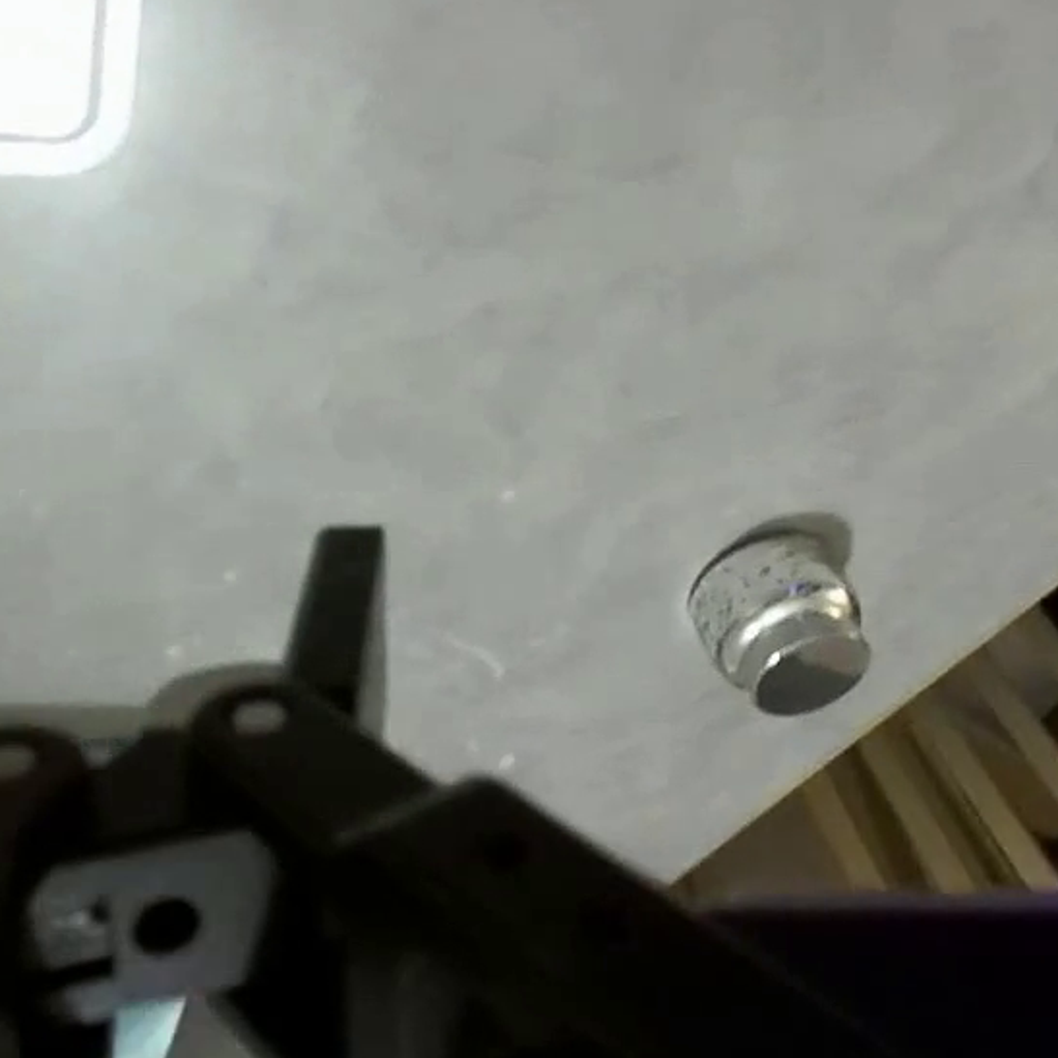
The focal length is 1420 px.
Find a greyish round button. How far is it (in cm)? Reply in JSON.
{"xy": [768, 600], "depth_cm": 70.4}
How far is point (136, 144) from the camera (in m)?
0.484
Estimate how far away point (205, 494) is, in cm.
59.5
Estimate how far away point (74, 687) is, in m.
0.652
